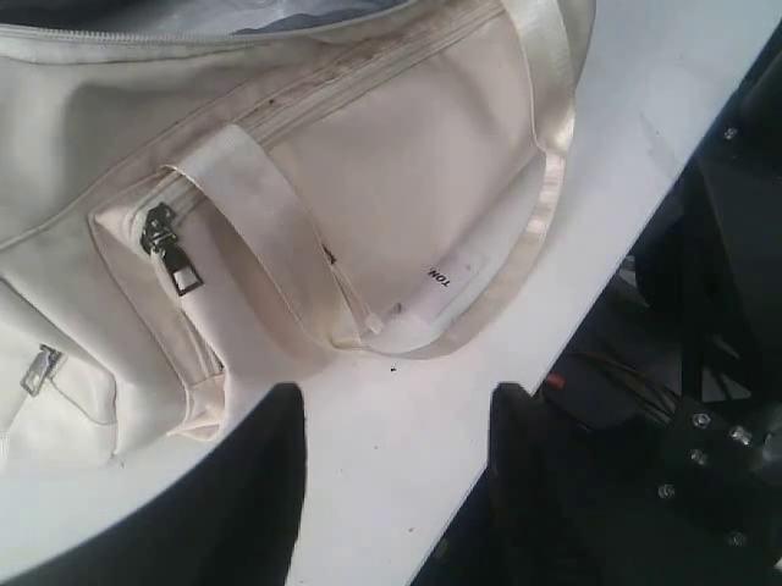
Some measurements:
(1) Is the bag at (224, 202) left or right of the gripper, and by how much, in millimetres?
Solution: left: 66 mm
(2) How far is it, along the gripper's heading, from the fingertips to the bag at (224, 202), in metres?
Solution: 0.129 m
